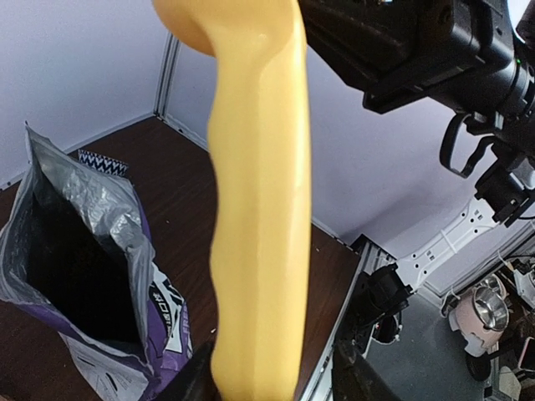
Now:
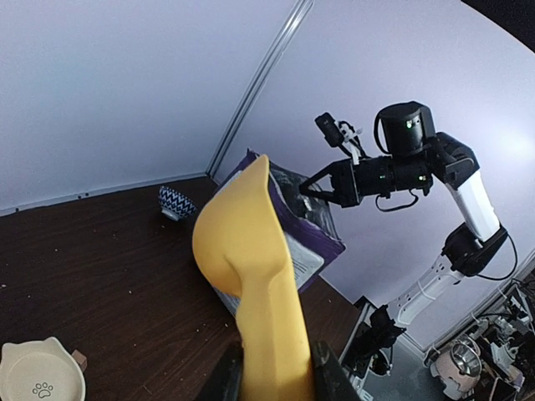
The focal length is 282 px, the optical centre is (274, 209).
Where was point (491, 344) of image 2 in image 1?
[515, 271]
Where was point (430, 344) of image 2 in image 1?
[448, 287]
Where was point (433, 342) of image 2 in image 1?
[452, 285]
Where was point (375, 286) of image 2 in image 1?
[376, 222]
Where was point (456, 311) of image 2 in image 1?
[478, 249]
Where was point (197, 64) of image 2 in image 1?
out of view
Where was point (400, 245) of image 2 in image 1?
[403, 169]
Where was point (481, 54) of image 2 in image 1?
out of view
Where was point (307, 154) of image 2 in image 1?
hidden
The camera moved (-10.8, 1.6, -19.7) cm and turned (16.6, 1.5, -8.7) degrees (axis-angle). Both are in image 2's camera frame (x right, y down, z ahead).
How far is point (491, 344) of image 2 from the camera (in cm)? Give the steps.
In image 1: (515, 271)
Lens distortion: too large to triangulate
Depth ≈ 98.4 cm
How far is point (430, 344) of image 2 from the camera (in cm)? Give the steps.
In image 1: (448, 287)
Lens distortion: too large to triangulate
Depth ≈ 76.5 cm
